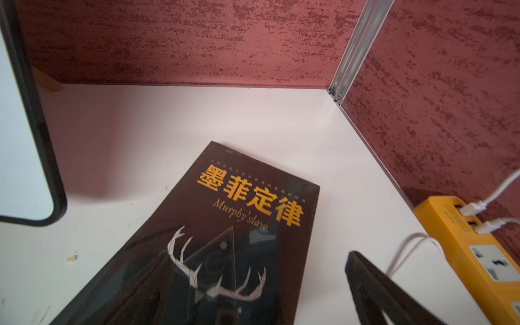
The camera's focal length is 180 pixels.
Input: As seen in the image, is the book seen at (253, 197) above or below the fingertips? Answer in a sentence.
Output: The book seen at (253, 197) appears above the fingertips in the image.
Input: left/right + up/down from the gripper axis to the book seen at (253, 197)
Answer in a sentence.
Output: Go 5 millimetres to the left and 36 millimetres down.
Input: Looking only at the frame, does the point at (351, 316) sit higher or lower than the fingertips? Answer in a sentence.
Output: The point at (351, 316) is lower in the frame.
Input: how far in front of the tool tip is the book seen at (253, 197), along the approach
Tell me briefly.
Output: The book seen at (253, 197): 100 millimetres.
